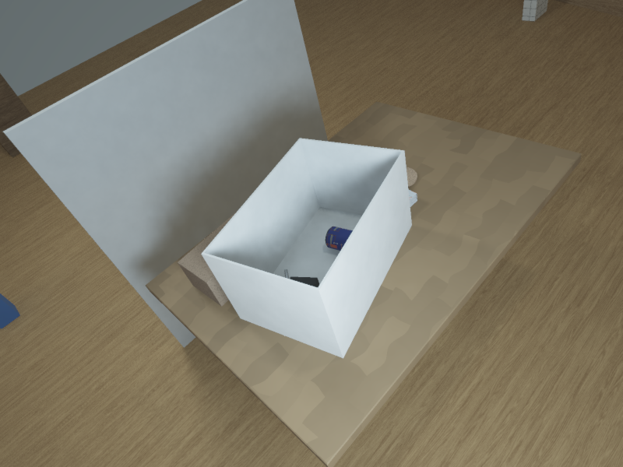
Between the surface at (344, 290) and the surface at (550, 285), what's the distance?
1.12 m
Work out how far the surface at (603, 224) is from the camera's viewpoint.
1.71 m
What's the camera's distance to the surface at (469, 276)?
0.92 m
Less than 0.59 m between the lens and the surface at (166, 152)?
No
What's farther from the viewpoint: the surface at (344, 290) or the surface at (219, 213)?
The surface at (219, 213)
